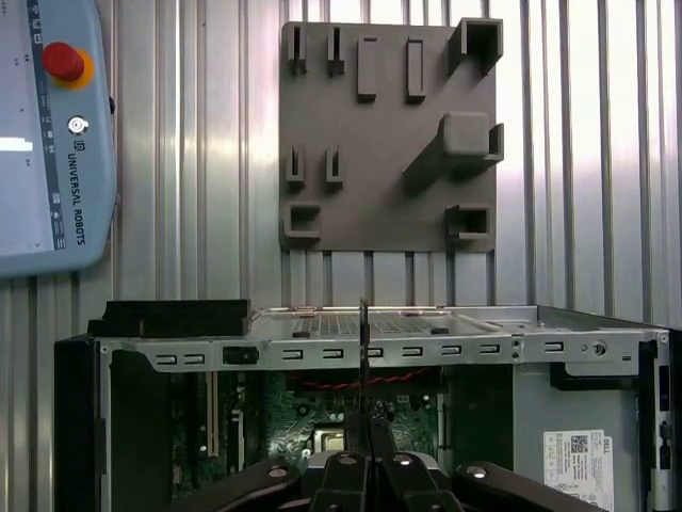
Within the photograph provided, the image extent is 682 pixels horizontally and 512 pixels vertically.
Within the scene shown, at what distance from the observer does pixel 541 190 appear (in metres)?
0.412

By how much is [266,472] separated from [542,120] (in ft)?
1.389

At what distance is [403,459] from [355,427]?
0.035 m

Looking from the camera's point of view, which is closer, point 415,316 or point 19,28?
point 415,316

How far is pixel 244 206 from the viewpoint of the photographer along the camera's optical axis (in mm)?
400

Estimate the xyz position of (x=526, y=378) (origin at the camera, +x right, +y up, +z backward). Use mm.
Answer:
(111, -70, -250)

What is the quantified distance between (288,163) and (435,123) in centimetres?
14.7

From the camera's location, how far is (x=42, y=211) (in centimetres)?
36.3

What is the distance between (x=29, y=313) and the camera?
388 mm

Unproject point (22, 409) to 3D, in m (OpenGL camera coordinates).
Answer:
(-0.294, -0.137, -0.386)

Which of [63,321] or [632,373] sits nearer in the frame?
[632,373]

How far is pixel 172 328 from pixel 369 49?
30.6 cm

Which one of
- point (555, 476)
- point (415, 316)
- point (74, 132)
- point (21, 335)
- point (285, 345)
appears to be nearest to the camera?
point (285, 345)

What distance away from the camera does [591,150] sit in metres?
0.415

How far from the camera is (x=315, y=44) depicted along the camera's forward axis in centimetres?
39.9

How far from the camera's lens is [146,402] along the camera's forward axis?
308 mm

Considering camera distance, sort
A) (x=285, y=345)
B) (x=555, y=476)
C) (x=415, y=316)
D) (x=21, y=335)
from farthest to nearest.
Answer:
(x=21, y=335), (x=415, y=316), (x=555, y=476), (x=285, y=345)

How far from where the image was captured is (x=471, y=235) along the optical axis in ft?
1.198

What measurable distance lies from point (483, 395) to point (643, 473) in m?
0.099

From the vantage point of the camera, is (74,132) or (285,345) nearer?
(285,345)

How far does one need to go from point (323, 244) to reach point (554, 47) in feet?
0.998

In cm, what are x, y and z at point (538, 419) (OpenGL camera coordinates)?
(11.8, -9.5, -25.1)

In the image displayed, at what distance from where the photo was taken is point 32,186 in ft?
1.193
